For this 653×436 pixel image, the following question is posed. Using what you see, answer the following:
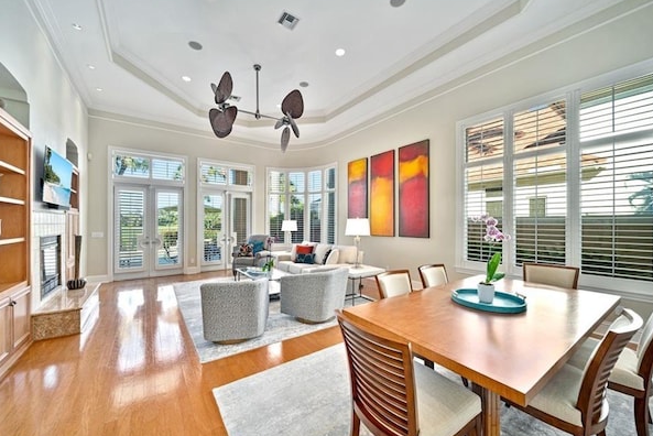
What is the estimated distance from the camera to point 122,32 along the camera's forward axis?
376 cm

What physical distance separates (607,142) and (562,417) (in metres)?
3.33

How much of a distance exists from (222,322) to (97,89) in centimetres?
519

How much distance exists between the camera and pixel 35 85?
3064mm

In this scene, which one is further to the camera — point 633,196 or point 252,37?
point 252,37

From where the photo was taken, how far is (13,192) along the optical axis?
2.64m

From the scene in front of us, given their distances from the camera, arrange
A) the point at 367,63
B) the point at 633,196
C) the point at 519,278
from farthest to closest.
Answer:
1. the point at 367,63
2. the point at 519,278
3. the point at 633,196

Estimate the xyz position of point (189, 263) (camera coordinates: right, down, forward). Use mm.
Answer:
(-3419, 1150, 6653)

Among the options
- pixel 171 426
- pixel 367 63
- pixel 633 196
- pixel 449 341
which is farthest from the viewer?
pixel 367 63

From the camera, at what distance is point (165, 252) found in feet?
20.9

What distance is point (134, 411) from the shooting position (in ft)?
6.04

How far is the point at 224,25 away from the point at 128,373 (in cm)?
418

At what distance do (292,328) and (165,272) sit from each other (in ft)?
15.0

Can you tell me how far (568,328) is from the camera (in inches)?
59.4

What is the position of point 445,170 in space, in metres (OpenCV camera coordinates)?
(2.04, -0.82, 4.80)

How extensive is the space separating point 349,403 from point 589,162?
149 inches

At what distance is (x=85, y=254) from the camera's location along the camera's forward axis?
5377 mm

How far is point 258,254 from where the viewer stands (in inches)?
239

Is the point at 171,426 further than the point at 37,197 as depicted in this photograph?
No

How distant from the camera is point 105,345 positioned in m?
2.82

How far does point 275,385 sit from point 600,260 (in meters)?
3.80

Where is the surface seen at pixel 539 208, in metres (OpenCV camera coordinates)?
(2.82, -0.12, 3.73)
